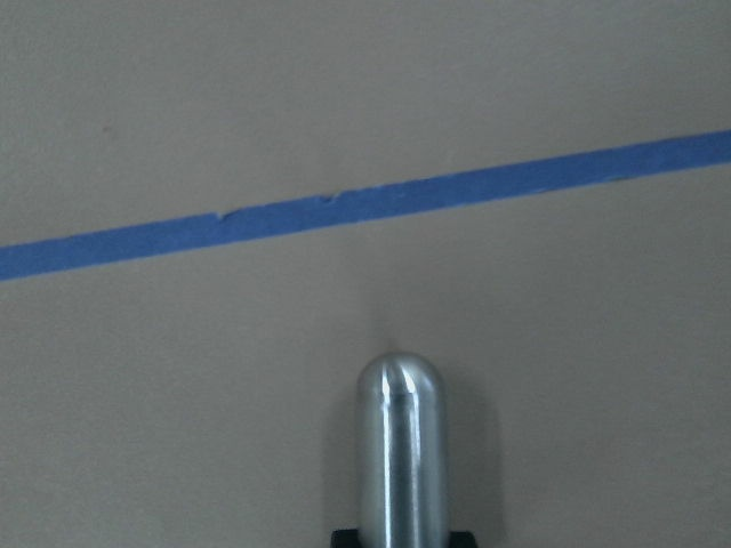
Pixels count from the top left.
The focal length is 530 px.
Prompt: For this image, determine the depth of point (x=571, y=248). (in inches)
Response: 7 inches

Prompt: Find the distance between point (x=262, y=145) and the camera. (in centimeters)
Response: 17 centimeters

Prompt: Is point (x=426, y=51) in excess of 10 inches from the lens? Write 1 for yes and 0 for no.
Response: 0

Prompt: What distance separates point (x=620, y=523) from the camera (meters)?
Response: 0.17 meters

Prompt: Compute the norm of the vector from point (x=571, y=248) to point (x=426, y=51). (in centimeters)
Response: 8 centimeters

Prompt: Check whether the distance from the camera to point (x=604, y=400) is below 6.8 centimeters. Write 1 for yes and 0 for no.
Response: 0

